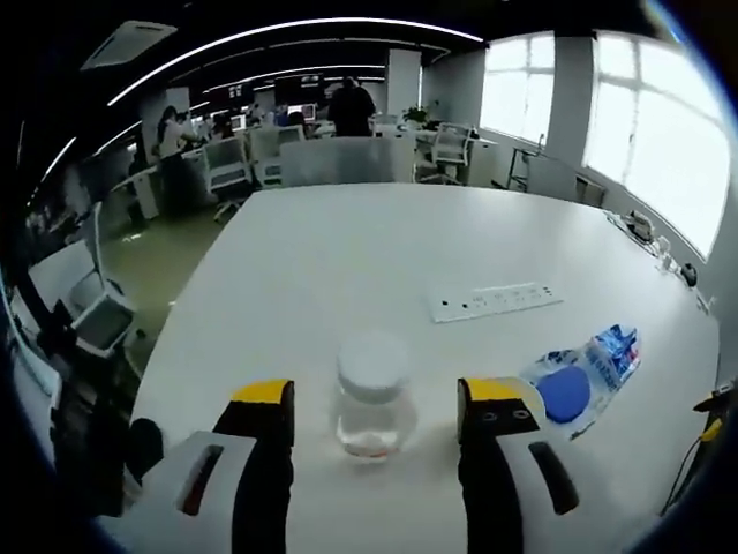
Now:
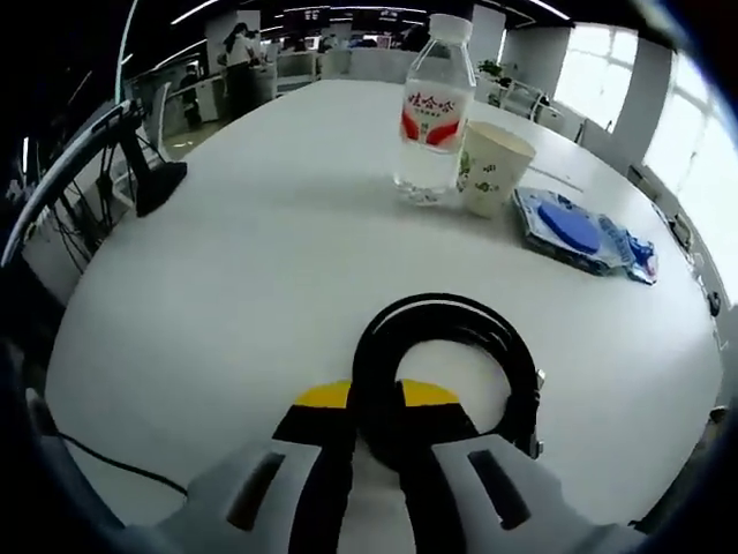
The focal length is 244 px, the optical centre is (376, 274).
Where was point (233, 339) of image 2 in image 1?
out of view
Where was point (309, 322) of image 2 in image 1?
out of view
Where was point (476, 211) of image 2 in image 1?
hidden
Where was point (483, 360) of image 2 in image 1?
out of view
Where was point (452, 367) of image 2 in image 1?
out of view
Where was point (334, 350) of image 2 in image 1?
out of view
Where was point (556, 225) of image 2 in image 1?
[550, 413]
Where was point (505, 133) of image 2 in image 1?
[511, 381]
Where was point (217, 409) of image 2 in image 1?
out of view
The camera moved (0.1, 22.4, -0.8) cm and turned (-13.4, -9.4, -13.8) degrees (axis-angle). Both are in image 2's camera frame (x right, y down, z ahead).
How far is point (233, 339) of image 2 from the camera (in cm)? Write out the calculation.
Match in image 1: out of view, so can't triangulate
Estimated depth ≈ 13.0 cm
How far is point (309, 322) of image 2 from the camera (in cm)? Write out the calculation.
Match in image 1: out of view, so can't triangulate
Estimated depth ≈ 14.3 cm
